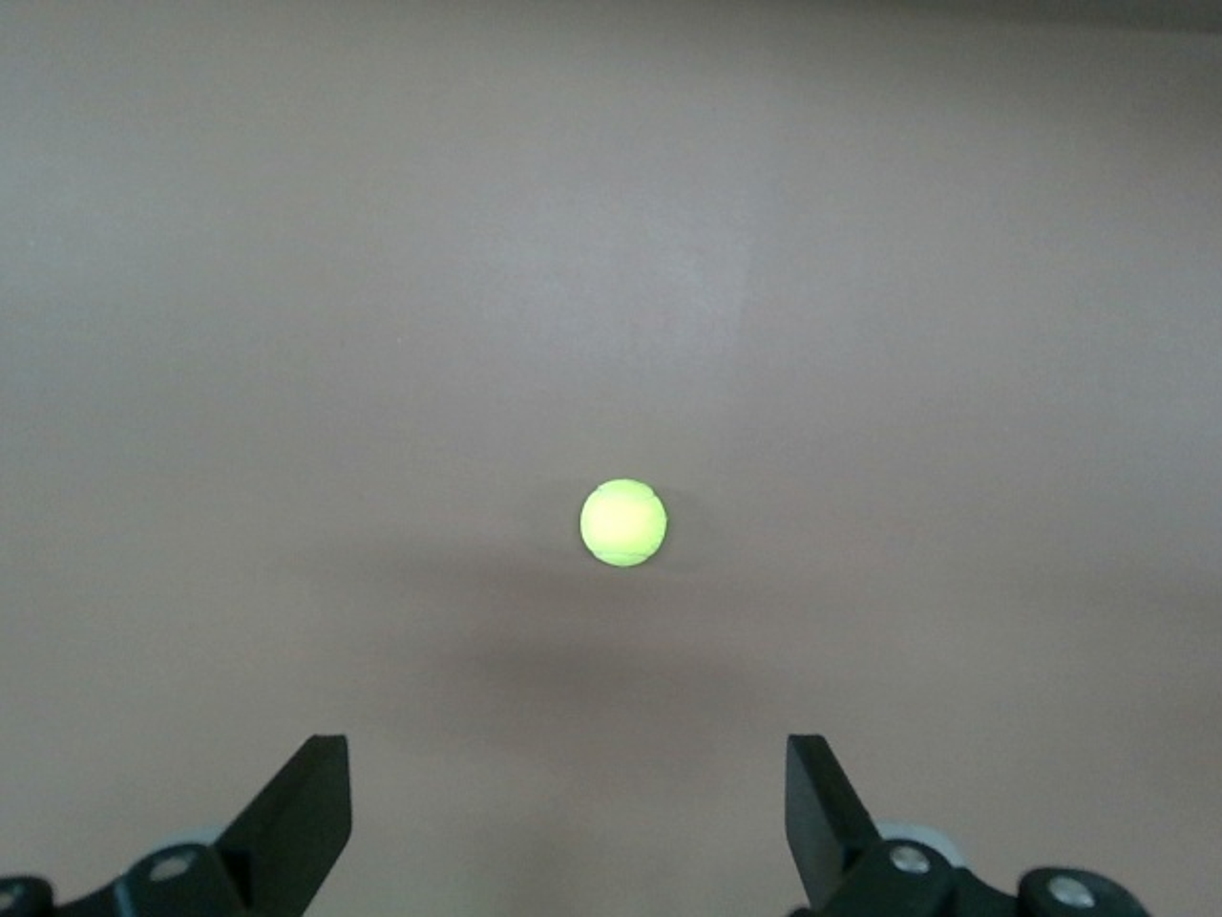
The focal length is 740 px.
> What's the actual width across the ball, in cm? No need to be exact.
7 cm wide.
